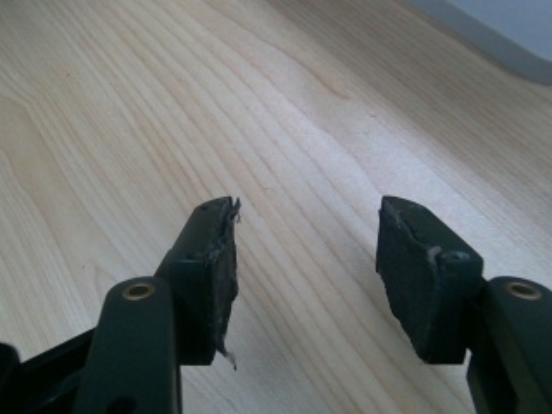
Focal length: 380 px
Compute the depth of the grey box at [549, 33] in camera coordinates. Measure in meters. about 0.131 meters
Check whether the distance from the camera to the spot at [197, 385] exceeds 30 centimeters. no
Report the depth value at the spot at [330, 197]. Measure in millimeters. about 145 millimeters
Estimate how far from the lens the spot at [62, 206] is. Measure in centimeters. about 17.7 centimeters
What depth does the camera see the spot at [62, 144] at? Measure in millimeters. about 187 millimeters
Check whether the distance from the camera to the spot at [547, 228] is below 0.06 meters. no
